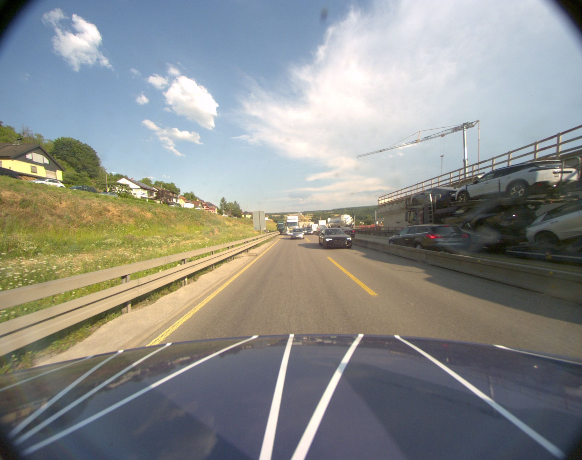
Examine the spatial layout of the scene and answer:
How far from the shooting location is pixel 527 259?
7.67 metres

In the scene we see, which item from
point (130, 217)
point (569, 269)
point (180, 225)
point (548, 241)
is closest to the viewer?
point (569, 269)

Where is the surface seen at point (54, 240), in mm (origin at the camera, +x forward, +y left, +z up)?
(12484, 14516, -524)

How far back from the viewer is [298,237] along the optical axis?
1054 inches

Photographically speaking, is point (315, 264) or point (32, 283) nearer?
point (32, 283)

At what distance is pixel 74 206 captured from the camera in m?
20.6

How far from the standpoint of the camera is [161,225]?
31.1 metres

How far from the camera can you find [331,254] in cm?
1201

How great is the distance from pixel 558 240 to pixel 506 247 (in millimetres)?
2517

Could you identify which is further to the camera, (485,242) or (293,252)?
(293,252)

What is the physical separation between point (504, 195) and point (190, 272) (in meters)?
12.6

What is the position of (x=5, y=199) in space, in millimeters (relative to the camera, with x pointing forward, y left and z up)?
(14565, 20408, 2325)

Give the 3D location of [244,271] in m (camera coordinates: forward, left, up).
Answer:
(8.19, 1.91, -1.57)

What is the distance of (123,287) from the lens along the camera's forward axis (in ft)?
11.9

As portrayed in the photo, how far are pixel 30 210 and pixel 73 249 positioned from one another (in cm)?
785

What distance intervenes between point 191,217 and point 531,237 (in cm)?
5150

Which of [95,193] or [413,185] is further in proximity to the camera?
[95,193]

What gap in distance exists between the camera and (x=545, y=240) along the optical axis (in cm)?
738

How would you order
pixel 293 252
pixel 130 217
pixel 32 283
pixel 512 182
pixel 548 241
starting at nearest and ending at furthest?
pixel 32 283 < pixel 548 241 < pixel 512 182 < pixel 293 252 < pixel 130 217

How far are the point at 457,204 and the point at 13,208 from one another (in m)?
29.0

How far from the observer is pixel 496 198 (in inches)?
345

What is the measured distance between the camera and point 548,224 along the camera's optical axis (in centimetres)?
738

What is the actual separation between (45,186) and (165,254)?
2558 centimetres
